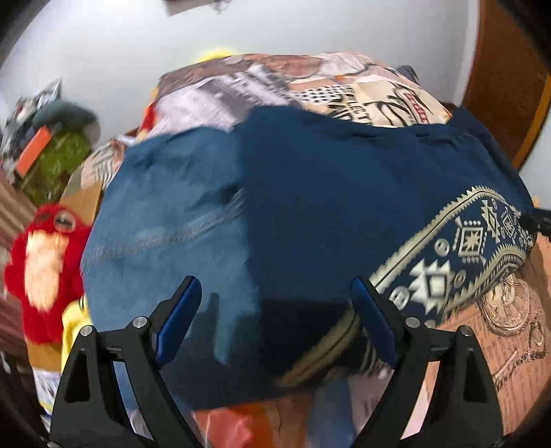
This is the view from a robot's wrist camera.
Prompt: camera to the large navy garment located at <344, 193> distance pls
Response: 130 mm

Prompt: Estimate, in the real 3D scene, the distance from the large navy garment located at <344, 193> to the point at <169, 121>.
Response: 297 mm

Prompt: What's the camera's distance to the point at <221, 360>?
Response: 106 mm

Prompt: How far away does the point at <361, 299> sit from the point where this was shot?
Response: 90 mm

